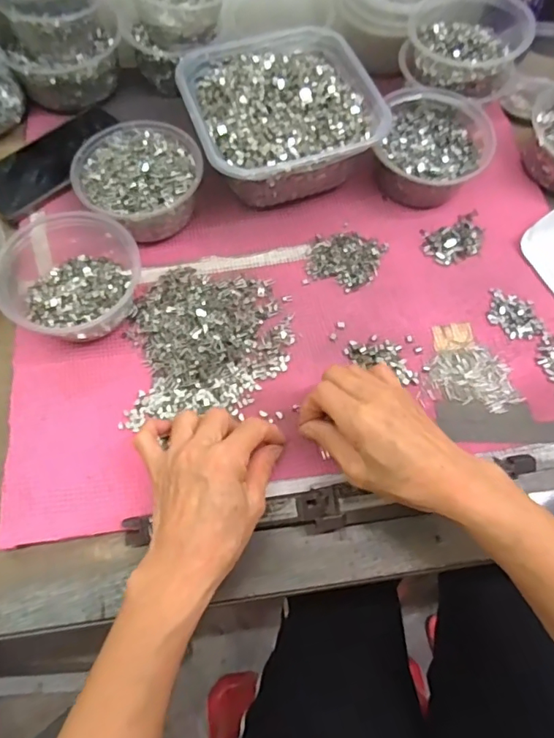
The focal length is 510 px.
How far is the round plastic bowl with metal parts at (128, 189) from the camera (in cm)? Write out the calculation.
Opposite edges: (69, 177), (202, 177)
True size ≈ 12.6 cm
Apparent size = 202 - 69 = 133 px
Depth = focal length * true size / apparent size = 510 * 12.6 / 133 = 48.3 cm
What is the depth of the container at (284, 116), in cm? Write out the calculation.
Opposite edges: (203, 151), (373, 82)
True size ≈ 18.5 cm
Apparent size = sqrt((373 - 203)^2 + (151 - 82)^2) = 183 px
Depth = focal length * true size / apparent size = 510 * 18.5 / 183 = 51.6 cm
